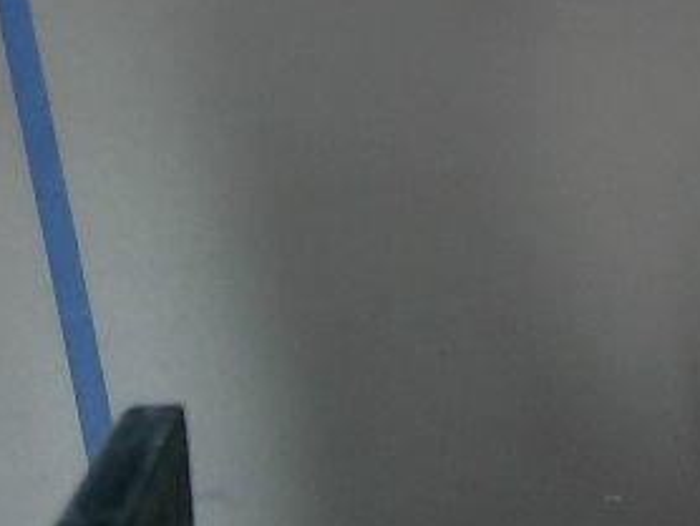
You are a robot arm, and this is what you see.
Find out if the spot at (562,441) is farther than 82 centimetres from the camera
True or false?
false
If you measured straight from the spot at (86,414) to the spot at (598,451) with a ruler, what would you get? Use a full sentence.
As the crow flies, the spot at (86,414) to the spot at (598,451) is 16.5 centimetres.
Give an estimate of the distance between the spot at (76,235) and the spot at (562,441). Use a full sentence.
The estimated distance from the spot at (562,441) to the spot at (76,235) is 17.0 centimetres.
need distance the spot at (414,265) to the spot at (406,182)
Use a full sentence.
The spot at (414,265) and the spot at (406,182) are 2.7 centimetres apart.
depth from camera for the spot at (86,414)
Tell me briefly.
The camera depth at the spot at (86,414) is 39.2 centimetres.
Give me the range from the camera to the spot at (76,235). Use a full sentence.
Seen from the camera, the spot at (76,235) lies at a depth of 38.0 centimetres.
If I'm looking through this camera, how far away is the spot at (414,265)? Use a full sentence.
The spot at (414,265) has a depth from the camera of 38.0 centimetres.
